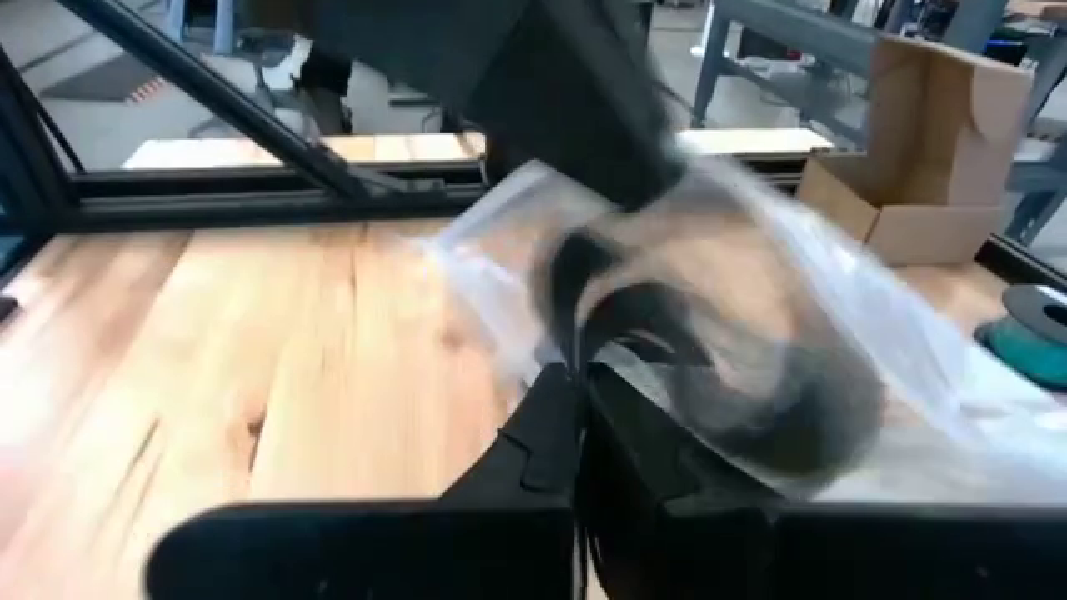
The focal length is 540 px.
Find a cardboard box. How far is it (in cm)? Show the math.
Position in the image: (902, 210)
Edge pixels: (884, 258), (948, 49)
Span in the image = √((948 - 884)² + (258 - 49)²) = 219 px
Physical span ≈ 15.0 cm
Distance from the camera = focal length · physical span / span in the image = 540 · 15.0 / 219 = 37.0 cm
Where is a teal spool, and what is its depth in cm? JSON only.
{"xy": [1024, 339], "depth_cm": 33.1}
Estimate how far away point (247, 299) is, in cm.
35.7
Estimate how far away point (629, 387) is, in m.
0.091
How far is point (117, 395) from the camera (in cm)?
28.7
